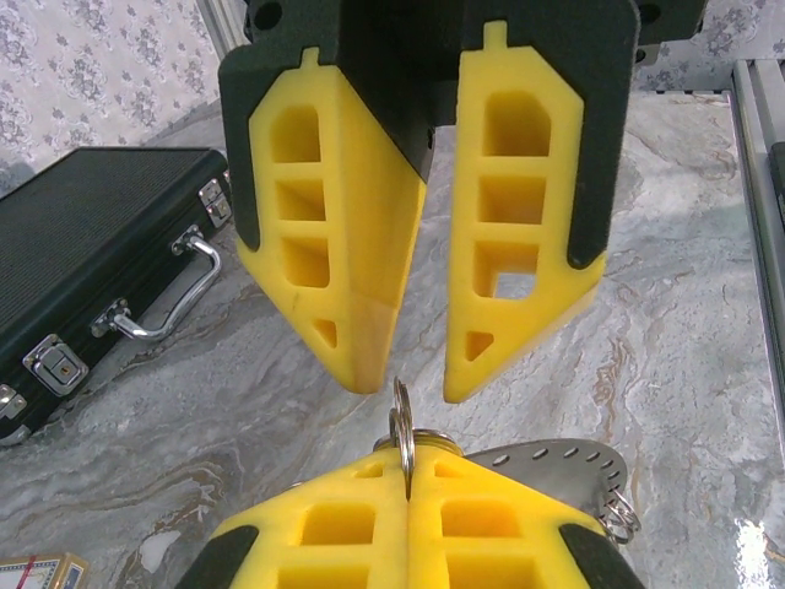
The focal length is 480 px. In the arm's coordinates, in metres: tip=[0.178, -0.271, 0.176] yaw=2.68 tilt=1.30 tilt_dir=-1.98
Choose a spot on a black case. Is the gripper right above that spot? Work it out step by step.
Black case: at (91, 230)
Going straight down, the gripper lands: below the image
Gap right in the image: about -0.270 m
Gap up in the image: about 0.272 m
Image right, in the arm's axes = (cos(yaw), sin(yaw)) = (cos(2.68), sin(2.68)) = (-0.895, 0.445)
Image up, in the arm's axes = (-sin(yaw), cos(yaw)) = (-0.445, -0.895)
Move = gap right * image right + gap up * image up = -0.270 * (-0.895, 0.445) + 0.272 * (-0.445, -0.895) = (0.121, -0.364) m
New position = tip + move = (0.178, -0.271) + (0.121, -0.364) = (0.299, -0.635) m
Length of the move = sqrt(0.121^2 + (-0.364)^2) = 0.384 m
Lined up (within 0.02 m)? 0.384 >= 0.02, so no
